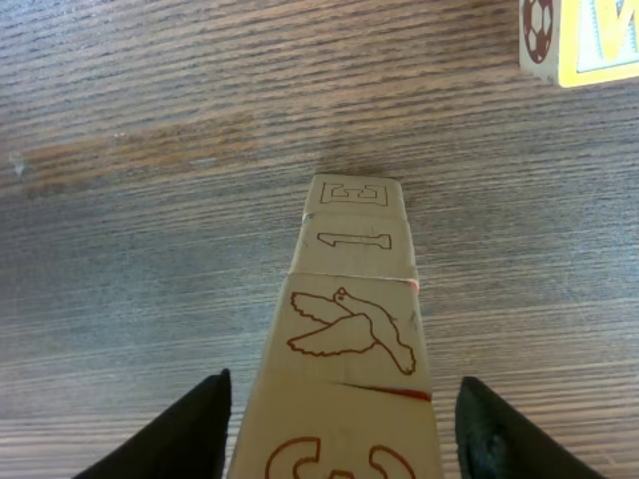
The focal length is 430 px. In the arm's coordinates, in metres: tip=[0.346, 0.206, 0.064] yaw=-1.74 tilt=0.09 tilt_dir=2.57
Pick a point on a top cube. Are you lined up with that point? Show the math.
Top cube: at (342, 194)
Where the gripper would land: (351, 233)
Offset right in the image ≈ -0.003 m
Offset up in the image ≈ 0.023 m
Image right, in the arm's axes = (cos(yaw), sin(yaw)) = (cos(-1.74), sin(-1.74)) = (-0.168, -0.986)
Image up, in the arm's axes = (-sin(yaw), cos(yaw)) = (0.986, -0.168)
Move = offset right × image right + offset up × image up = -0.003 × (-0.168, -0.986) + 0.023 × (0.986, -0.168) = (0.023, -0.001) m
Target = tip + move = (0.346, 0.206) + (0.023, -0.001) = (0.369, 0.205) m
Distance to move = √(0.023² + (-0.001)²) = 0.023 m
Lined up (within 0.02 m)? 0.023 ≥ 0.02, so no
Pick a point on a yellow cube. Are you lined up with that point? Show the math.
Yellow cube: at (591, 40)
Where the gripper would land: (351, 233)
Offset right in the image ≈ 0.055 m
Offset up in the image ≈ 0.068 m
Image right, in the arm's axes = (cos(yaw), sin(yaw)) = (cos(-1.74), sin(-1.74)) = (-0.168, -0.986)
Image up, in the arm's axes = (-sin(yaw), cos(yaw)) = (0.986, -0.168)
Move = offset right × image right + offset up × image up = 0.055 × (-0.168, -0.986) + 0.068 × (0.986, -0.168) = (0.058, -0.066) m
Target = tip + move = (0.346, 0.206) + (0.058, -0.066) = (0.404, 0.140) m
Distance to move = √(0.058² + (-0.066)²) = 0.088 m
Lined up (within 0.02 m)? 0.088 ≥ 0.02, so no
